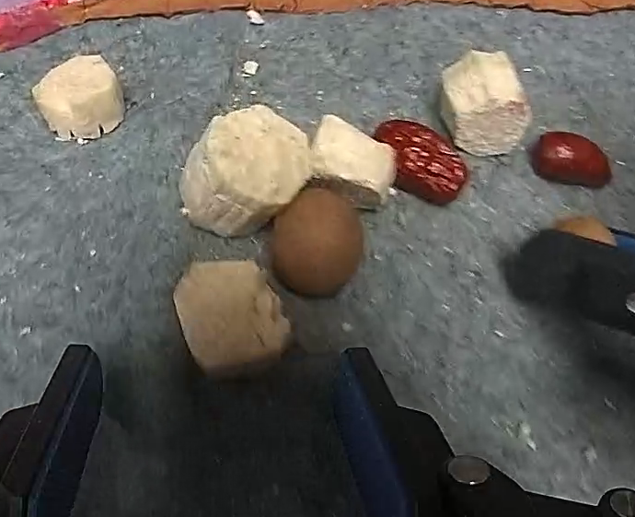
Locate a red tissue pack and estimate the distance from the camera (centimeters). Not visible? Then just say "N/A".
N/A
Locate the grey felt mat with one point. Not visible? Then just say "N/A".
x=2, y=271
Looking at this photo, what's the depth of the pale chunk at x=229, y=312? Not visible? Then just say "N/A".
Approx. 12.3 cm
